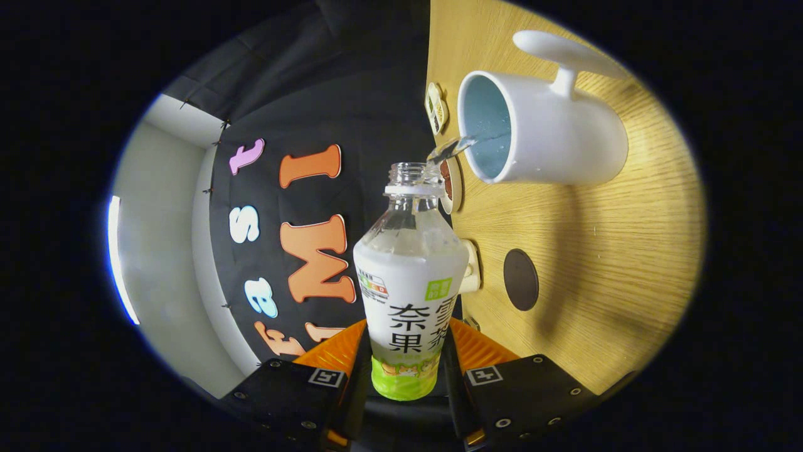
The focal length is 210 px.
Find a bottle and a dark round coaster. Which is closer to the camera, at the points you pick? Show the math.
Bottle: pixel (411, 253), depth ≈ 8.5 cm
Dark round coaster: pixel (519, 269), depth ≈ 26.8 cm
Comparison: 8.5 < 26.8
Answer: bottle
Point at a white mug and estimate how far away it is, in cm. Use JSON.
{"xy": [559, 145], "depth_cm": 6.2}
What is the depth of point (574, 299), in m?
0.16
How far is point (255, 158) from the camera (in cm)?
78.2
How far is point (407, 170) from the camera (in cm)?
9.3
